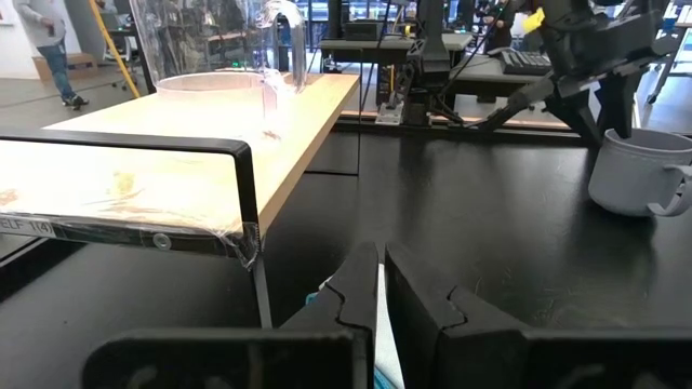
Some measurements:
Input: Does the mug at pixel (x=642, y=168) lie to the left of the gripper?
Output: no
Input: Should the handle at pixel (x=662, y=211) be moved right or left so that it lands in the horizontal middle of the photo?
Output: left
